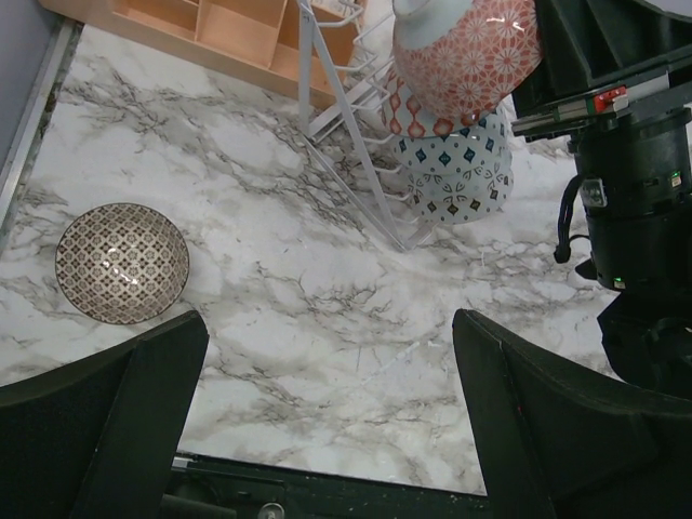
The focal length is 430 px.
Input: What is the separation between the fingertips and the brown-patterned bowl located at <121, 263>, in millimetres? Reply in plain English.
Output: From the fingertips, the distance to the brown-patterned bowl located at <121, 263> comes to 372 millimetres.
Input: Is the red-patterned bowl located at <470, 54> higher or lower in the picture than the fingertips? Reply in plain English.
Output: The red-patterned bowl located at <470, 54> is higher in the picture.
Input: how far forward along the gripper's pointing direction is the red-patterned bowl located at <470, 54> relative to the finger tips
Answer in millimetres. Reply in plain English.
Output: Depth-wise, along the approach, the red-patterned bowl located at <470, 54> lies in front of the fingers by 156 millimetres.
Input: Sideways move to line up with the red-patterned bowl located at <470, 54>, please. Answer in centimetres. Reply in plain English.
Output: The side offset from the fingertips to the red-patterned bowl located at <470, 54> works out to 7.5 centimetres right.
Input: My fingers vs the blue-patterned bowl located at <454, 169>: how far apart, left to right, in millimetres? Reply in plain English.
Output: The lateral offset of the blue-patterned bowl located at <454, 169> from the gripper fingertips is 106 millimetres right.
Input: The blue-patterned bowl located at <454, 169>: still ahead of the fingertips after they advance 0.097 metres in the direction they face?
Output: yes
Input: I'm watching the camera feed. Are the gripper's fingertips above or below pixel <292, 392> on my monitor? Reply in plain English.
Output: The gripper's fingertips appear above pixel <292, 392> in the image.
